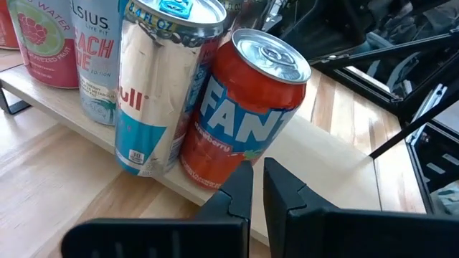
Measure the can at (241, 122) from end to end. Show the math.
Real size ≈ 12.4 cm
Edge pixels: (216, 188), (275, 37)
Size in the image = √((275 − 216)² + (188 − 37)²) = 162 px
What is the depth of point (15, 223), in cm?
17.6
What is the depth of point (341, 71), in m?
0.623
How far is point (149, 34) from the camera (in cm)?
11.4
